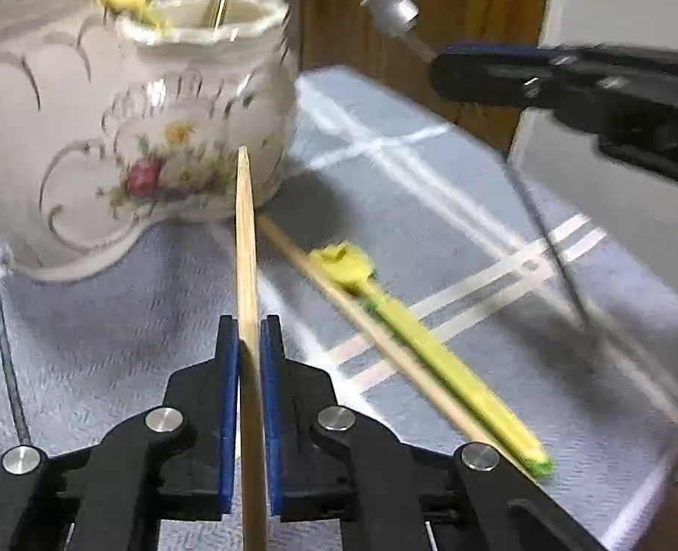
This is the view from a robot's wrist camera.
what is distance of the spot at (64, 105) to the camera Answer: The camera is 0.134 m from the spot at (64, 105).
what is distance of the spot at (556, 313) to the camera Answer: The camera is 0.209 m from the spot at (556, 313).
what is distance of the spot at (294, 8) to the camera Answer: The camera is 0.628 m from the spot at (294, 8).
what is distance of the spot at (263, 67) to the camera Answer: The camera is 0.186 m from the spot at (263, 67).
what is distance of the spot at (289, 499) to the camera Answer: The camera is 0.069 m from the spot at (289, 499).
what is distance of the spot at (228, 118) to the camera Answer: The camera is 0.187 m from the spot at (228, 118).
